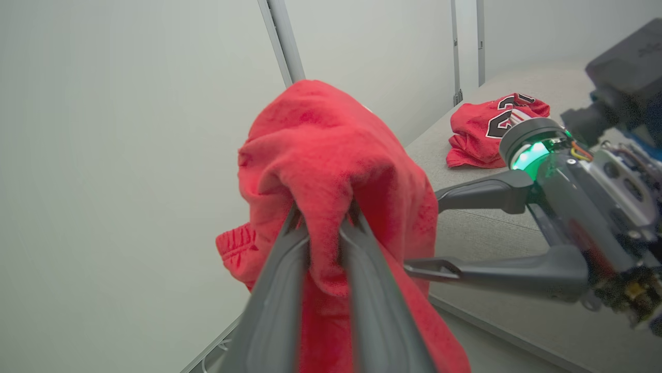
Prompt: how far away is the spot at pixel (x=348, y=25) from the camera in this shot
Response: roughly 812 millimeters

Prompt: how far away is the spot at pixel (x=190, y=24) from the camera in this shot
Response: roughly 501 millimeters

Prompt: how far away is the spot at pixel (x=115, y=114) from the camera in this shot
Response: roughly 442 millimeters

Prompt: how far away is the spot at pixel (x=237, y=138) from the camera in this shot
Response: roughly 611 millimeters

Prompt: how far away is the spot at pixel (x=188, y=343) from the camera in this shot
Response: roughly 597 millimeters

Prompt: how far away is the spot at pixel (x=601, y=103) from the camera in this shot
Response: roughly 90 millimeters

